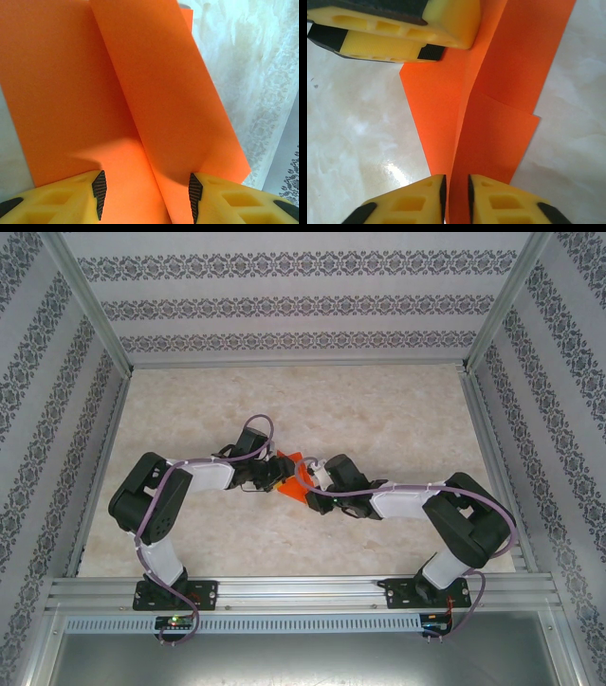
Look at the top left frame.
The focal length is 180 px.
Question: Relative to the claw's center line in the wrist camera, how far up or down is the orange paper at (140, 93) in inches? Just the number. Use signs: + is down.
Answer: -1.7

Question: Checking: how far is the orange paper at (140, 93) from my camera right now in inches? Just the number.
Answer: 3.3

